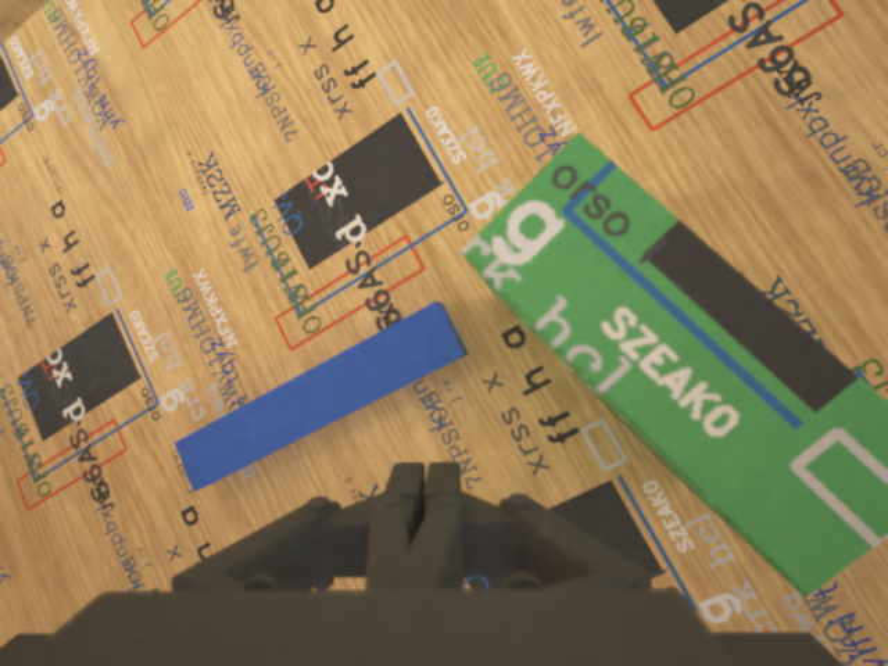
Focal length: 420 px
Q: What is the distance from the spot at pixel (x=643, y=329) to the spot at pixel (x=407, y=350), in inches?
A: 3.4
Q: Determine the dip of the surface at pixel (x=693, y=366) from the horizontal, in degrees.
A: 0
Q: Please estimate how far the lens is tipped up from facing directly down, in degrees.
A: 12
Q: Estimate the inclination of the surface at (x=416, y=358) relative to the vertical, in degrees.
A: 90
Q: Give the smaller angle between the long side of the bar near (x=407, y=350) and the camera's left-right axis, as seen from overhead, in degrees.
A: 27
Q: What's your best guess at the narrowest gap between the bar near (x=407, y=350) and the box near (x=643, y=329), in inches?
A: 0.7
